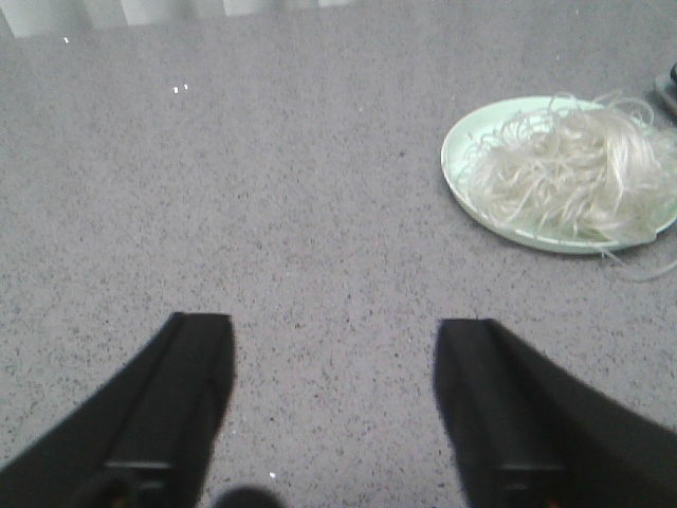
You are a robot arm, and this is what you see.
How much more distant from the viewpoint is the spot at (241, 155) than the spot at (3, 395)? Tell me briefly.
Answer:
The range offset of the spot at (241, 155) beyond the spot at (3, 395) is 15.6 cm.
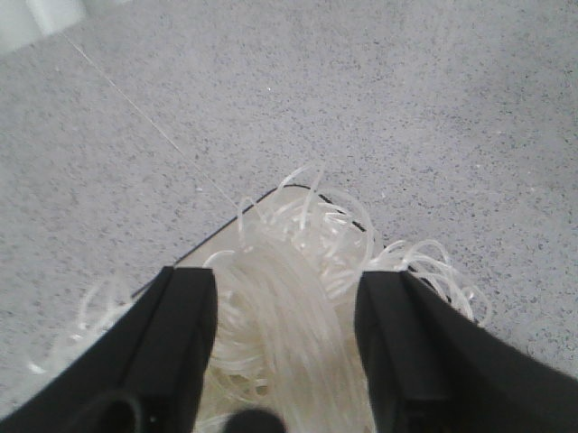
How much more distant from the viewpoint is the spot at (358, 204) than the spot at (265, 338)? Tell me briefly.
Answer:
The range offset of the spot at (358, 204) beyond the spot at (265, 338) is 11.6 cm.
